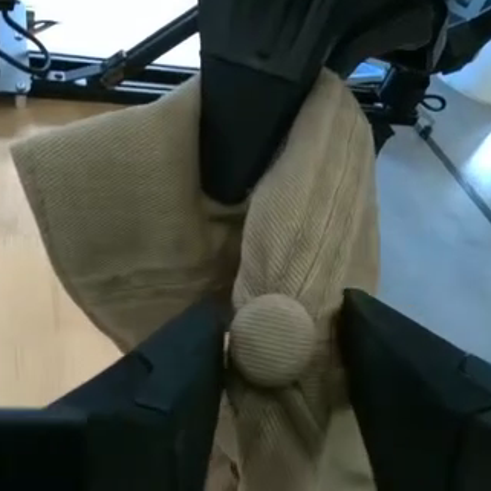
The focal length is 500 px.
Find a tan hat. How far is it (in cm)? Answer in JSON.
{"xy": [150, 247], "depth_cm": 13.3}
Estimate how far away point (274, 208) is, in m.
0.111
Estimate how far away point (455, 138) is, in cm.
279.2
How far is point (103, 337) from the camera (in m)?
0.404
